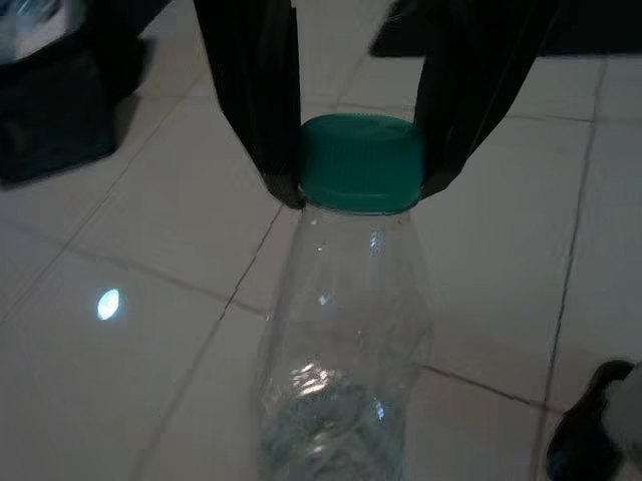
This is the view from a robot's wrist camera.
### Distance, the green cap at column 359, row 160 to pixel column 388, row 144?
Approximately 0.7 cm.

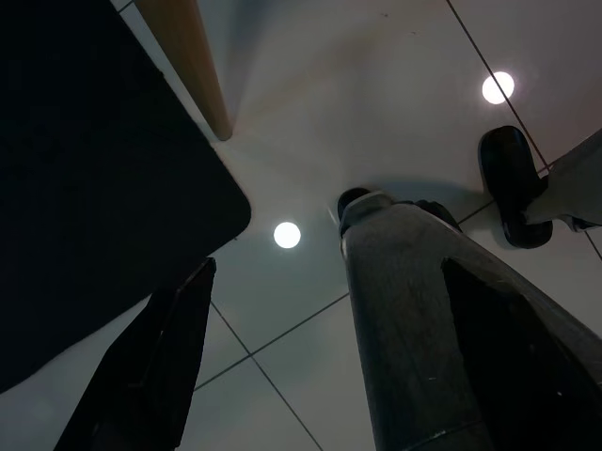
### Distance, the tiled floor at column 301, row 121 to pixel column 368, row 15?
Approximately 17.9 cm.

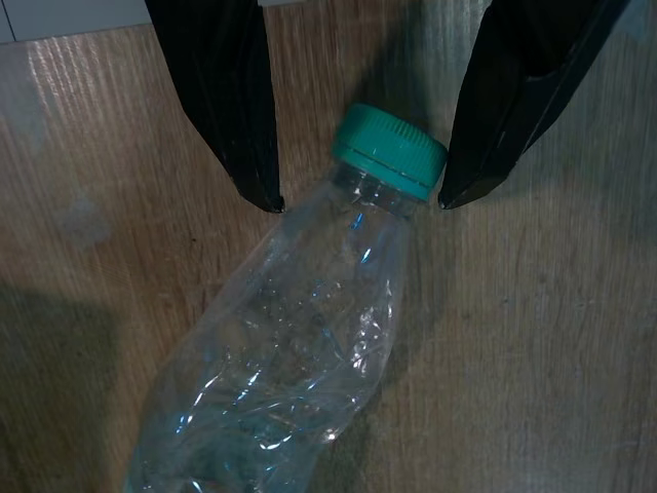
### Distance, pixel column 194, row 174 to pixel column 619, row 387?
Approximately 18.7 cm.

